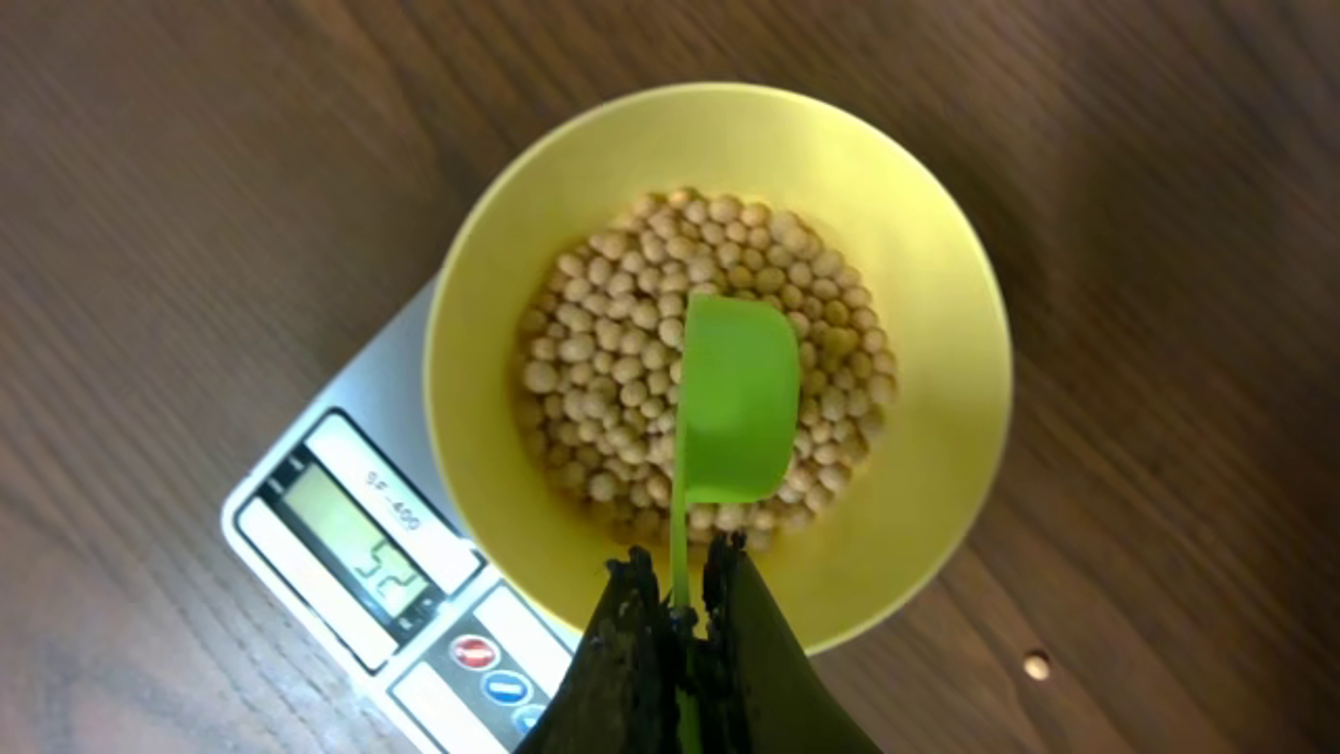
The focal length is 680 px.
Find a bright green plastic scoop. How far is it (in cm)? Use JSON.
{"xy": [742, 357], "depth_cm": 12.9}
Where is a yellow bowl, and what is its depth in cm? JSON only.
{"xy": [756, 143], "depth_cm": 15.3}
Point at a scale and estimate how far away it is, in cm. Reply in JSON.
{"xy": [342, 520], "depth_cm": 20.8}
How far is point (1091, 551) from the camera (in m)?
0.22
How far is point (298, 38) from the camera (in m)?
0.23
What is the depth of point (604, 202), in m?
0.17
